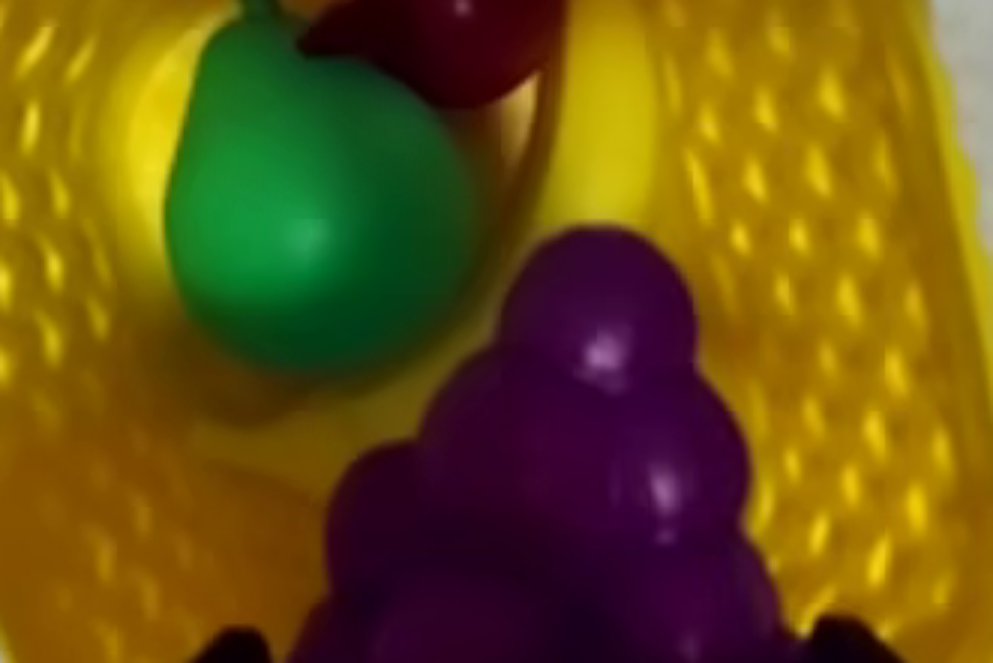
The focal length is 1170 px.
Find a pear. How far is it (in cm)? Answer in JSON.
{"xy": [310, 211], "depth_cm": 21.0}
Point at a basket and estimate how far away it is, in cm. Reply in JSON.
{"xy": [910, 286], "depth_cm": 21.9}
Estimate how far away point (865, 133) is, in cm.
21.5
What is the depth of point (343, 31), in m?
0.226
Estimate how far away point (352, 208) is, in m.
0.212
